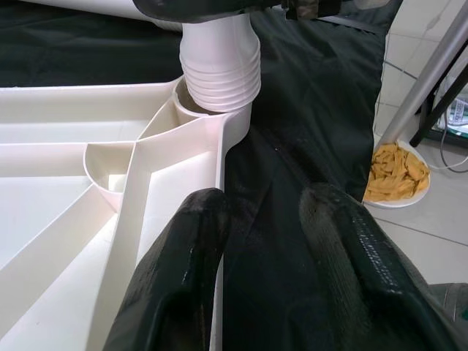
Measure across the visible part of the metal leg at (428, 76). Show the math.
Actual size: about 4.1 cm
Opposite edges: (422, 72), (436, 81)
Size in pixels = sqrt((436 - 422)^2 + (81 - 72)^2) = 17 px
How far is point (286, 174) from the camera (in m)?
0.230
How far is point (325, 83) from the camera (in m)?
0.284
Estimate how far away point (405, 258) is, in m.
0.062
